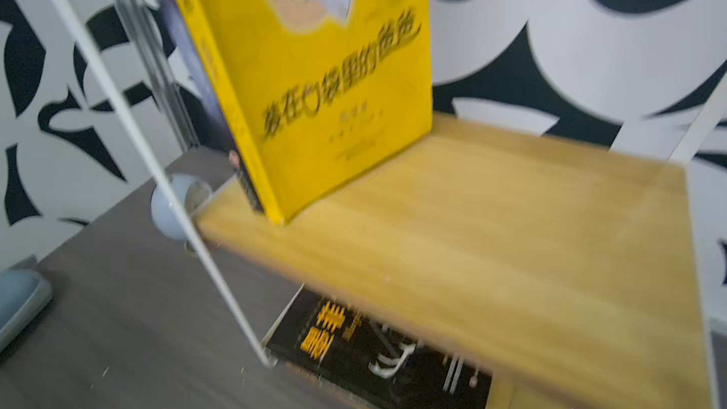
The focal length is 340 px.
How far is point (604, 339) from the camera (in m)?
0.16
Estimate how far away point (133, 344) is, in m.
0.41
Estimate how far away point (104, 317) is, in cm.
44.1
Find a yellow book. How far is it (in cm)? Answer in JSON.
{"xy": [306, 21], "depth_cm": 17.9}
